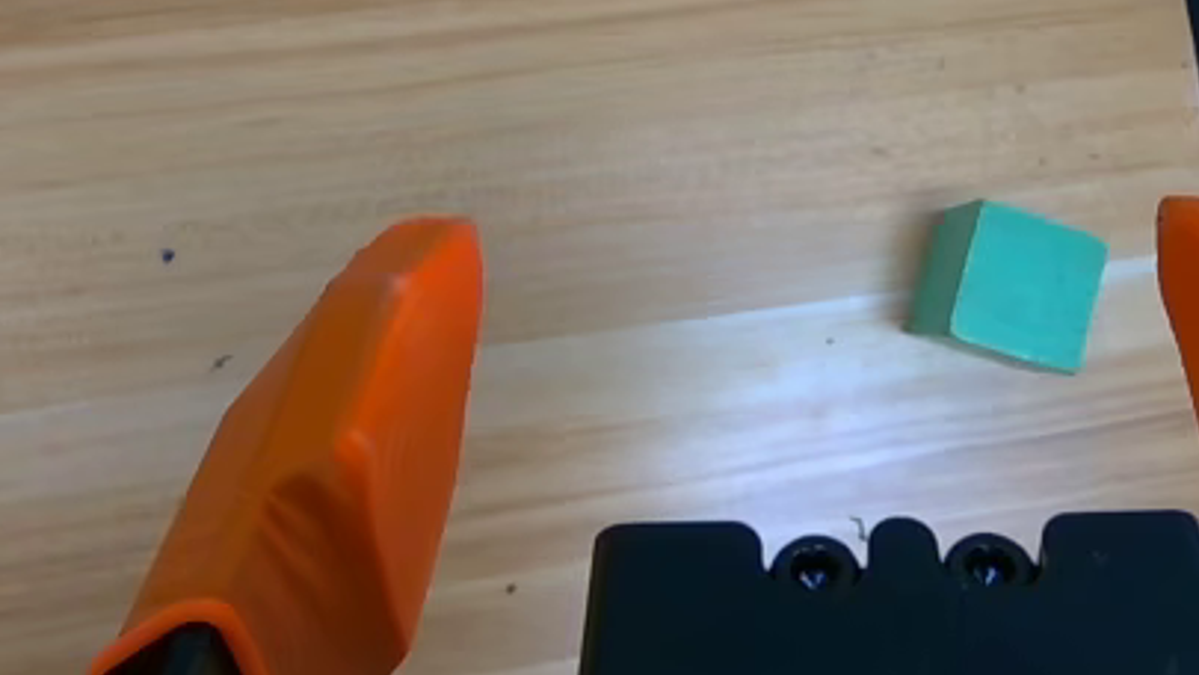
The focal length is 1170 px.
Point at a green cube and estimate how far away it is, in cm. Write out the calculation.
Location: (1005, 285)
Edges: (919, 258), (1093, 308)
Span in the image = sqrt((1093 - 919)^2 + (308 - 258)^2) = 181 px
True span ≈ 5.5 cm
Depth = focal length * true span / span in the image = 1170 * 5.5 / 181 = 35.6 cm
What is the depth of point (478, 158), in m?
0.35
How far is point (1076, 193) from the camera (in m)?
0.38
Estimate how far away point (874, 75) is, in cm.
37.0
